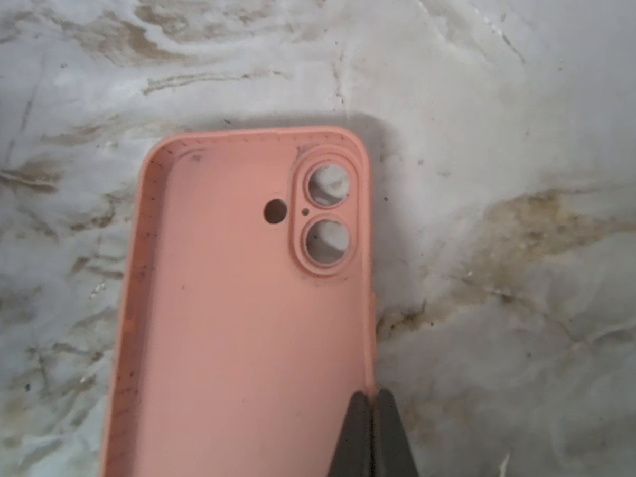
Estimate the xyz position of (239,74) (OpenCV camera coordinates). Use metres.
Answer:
(-0.029, -0.058, 0.136)

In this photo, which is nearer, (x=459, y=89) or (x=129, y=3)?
(x=459, y=89)

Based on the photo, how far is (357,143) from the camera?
0.111 metres

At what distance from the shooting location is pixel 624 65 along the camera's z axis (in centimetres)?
10.3

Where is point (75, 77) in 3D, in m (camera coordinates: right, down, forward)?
(-0.093, -0.060, 0.152)

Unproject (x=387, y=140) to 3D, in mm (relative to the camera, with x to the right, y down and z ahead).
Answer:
(25, -32, 120)

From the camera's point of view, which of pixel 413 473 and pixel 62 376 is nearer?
pixel 413 473

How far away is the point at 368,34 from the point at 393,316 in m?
0.095

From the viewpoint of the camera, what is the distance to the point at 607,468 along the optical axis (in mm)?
96

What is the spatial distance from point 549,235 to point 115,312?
0.487ft

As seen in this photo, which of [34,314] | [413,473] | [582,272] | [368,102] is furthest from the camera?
[34,314]

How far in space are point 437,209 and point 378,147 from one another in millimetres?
29

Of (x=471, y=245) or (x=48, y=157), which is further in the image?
(x=48, y=157)

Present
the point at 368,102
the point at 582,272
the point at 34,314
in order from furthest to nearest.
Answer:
1. the point at 34,314
2. the point at 368,102
3. the point at 582,272

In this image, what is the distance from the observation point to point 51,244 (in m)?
0.147

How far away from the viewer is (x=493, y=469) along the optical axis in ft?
0.341

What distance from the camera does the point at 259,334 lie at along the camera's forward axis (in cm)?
12.2

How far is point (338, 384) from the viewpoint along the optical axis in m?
0.114

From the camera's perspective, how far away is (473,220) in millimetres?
111

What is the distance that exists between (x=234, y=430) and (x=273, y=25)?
0.133 m

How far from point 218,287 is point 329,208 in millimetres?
44

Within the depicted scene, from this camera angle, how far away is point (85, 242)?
0.144 meters

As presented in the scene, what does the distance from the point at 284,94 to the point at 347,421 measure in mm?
102
